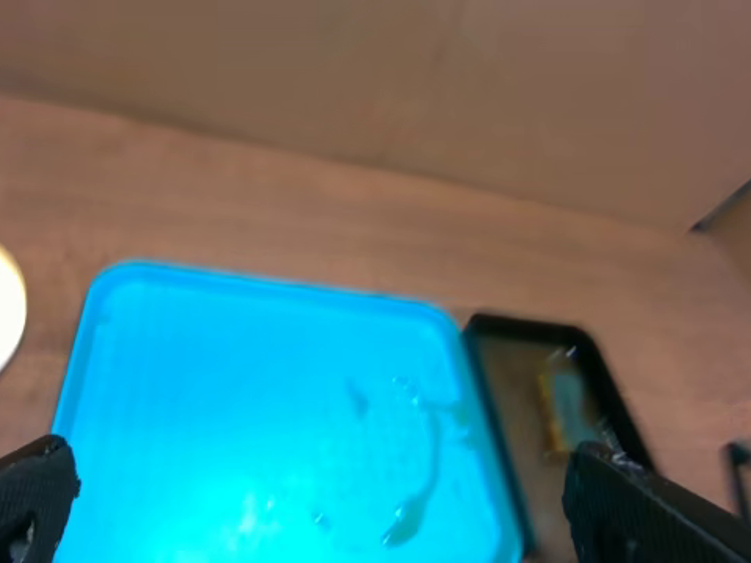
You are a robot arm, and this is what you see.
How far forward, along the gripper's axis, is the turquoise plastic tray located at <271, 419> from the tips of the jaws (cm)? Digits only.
29.8
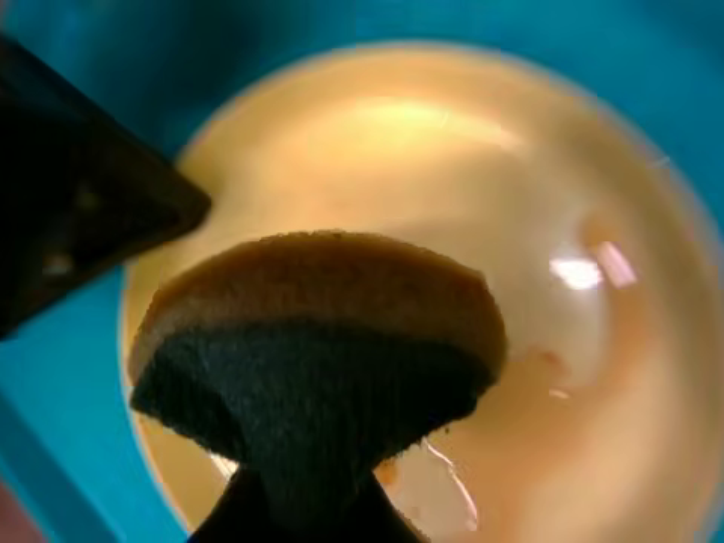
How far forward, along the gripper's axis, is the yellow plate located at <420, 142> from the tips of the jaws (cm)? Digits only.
8.8
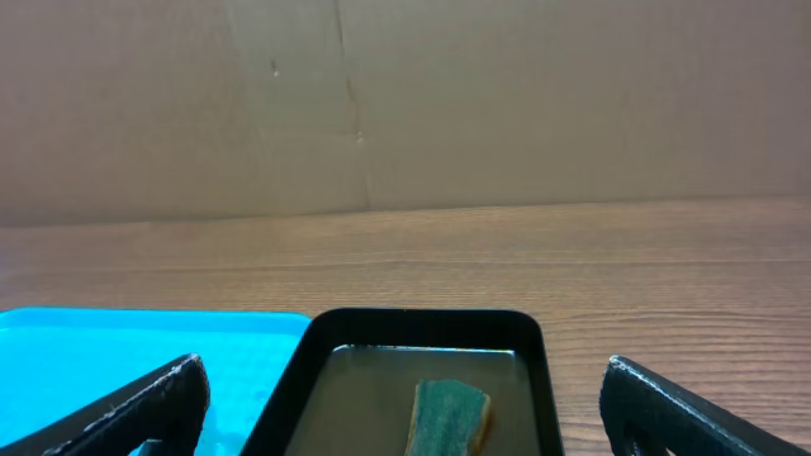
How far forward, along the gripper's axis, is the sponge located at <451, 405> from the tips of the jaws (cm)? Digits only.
12.5
